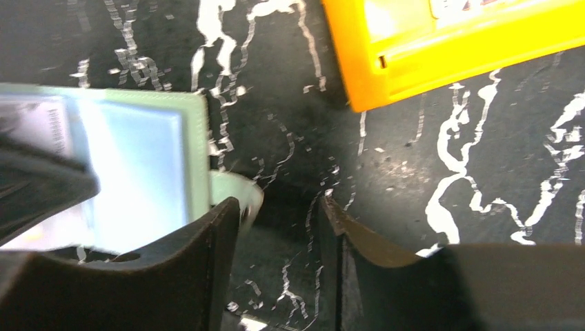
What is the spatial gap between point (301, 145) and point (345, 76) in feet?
0.207

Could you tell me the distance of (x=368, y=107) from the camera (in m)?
0.122

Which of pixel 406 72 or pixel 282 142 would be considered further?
pixel 282 142

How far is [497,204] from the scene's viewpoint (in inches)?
6.30

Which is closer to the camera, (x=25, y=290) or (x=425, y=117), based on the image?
(x=25, y=290)

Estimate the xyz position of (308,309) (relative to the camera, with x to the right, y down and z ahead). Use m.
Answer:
(0.010, 0.093, 0.195)

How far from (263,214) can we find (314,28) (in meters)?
0.105

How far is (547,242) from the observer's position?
16.3 centimetres

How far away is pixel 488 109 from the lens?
0.146 m

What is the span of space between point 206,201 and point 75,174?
0.072 m

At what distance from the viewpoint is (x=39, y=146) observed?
166 millimetres

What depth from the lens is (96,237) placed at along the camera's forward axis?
185 mm

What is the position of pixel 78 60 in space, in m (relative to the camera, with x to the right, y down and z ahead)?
(-0.119, -0.060, 0.164)

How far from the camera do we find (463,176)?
15.8cm

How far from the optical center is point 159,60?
158 millimetres

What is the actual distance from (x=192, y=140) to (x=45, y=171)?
73 mm

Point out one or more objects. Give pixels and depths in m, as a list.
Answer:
- holder (149, 165): 0.165 m

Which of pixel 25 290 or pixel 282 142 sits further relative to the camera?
pixel 282 142
